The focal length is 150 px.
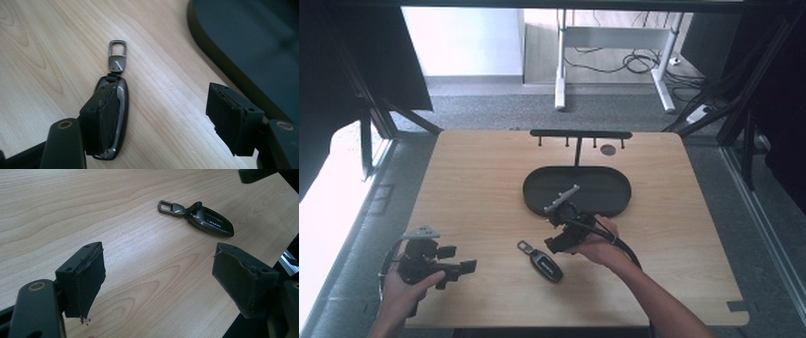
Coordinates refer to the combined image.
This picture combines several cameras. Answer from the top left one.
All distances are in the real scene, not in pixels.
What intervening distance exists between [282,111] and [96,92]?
182mm

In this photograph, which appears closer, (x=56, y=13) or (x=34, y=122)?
(x=34, y=122)

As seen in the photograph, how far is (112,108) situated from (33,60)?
6.61 inches

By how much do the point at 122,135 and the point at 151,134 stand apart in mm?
34

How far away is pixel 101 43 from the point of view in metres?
0.195

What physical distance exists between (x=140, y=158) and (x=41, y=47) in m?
0.183

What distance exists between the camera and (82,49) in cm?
19.3

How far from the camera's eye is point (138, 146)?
0.563 ft

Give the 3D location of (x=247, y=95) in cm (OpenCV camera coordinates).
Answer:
(11.9, 1.3, 18.2)

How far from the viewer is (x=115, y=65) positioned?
0.181 m

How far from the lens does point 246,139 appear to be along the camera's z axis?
0.069 metres

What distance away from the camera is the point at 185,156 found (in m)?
0.171

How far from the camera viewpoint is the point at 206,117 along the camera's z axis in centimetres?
17.9

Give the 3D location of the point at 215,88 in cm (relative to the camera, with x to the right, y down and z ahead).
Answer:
(3.8, 0.2, 8.8)

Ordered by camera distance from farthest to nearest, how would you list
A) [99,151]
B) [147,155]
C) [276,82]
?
[276,82], [147,155], [99,151]

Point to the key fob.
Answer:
[118,102]

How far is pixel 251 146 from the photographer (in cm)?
7.0

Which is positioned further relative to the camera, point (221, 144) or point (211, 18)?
point (211, 18)
